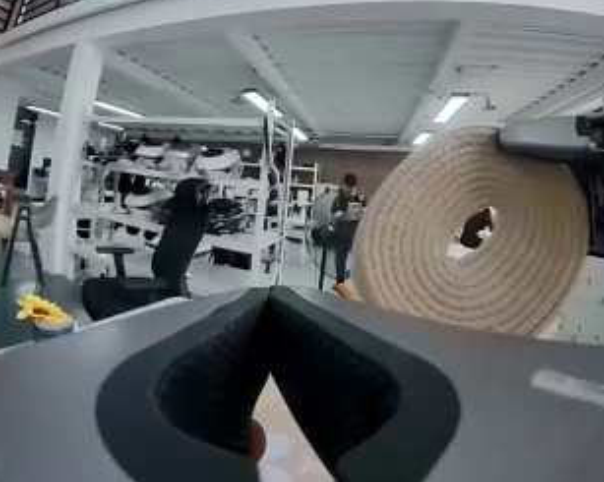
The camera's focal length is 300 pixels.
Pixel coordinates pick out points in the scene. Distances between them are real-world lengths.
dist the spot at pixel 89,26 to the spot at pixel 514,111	613cm
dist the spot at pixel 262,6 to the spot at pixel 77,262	318cm
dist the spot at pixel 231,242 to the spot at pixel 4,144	538cm
